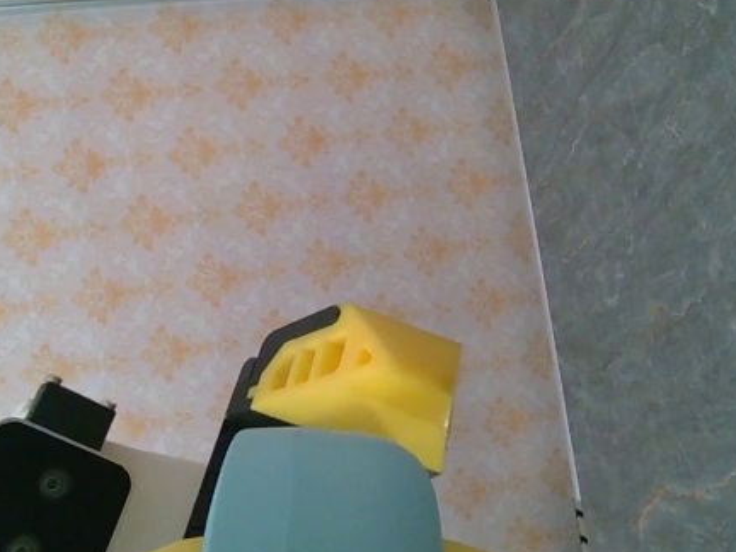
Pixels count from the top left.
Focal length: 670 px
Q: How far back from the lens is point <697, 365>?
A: 51.4 centimetres or so.
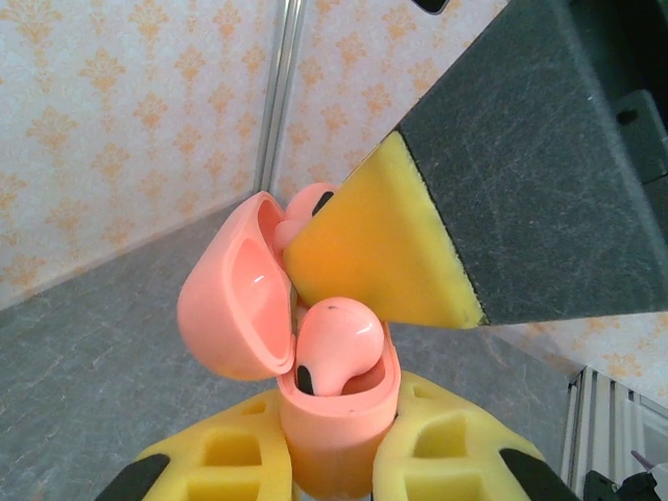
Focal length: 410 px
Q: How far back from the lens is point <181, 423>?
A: 47.5 centimetres or so.
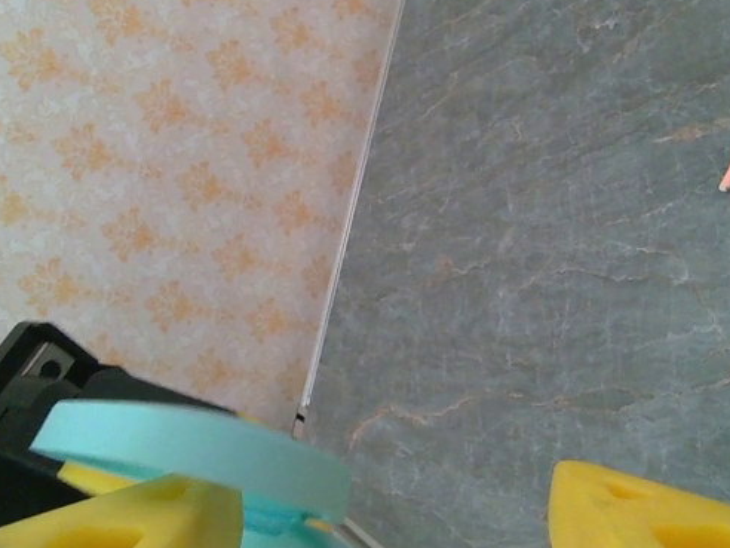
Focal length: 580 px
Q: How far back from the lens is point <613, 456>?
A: 38.7 centimetres or so.
